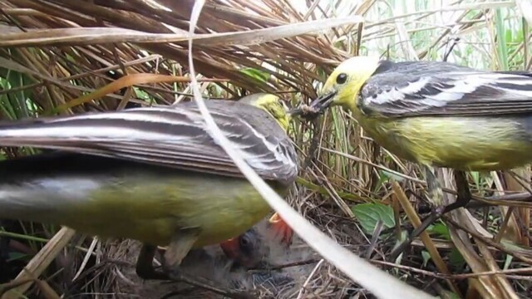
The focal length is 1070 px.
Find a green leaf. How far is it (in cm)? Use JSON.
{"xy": [373, 216], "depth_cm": 48.0}
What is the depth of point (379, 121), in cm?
46.9
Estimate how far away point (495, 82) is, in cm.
45.7
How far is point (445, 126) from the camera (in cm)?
45.6
